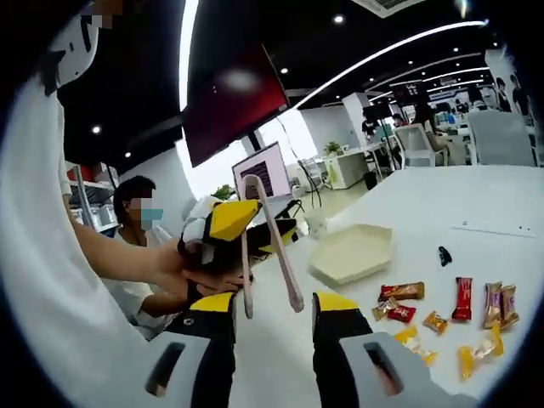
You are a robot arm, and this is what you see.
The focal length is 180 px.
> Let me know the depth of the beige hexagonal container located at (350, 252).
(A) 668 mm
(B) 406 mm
B
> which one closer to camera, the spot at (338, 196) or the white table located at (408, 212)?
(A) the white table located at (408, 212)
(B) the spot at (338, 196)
A
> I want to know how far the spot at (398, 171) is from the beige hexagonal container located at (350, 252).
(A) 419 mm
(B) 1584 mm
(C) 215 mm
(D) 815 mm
D
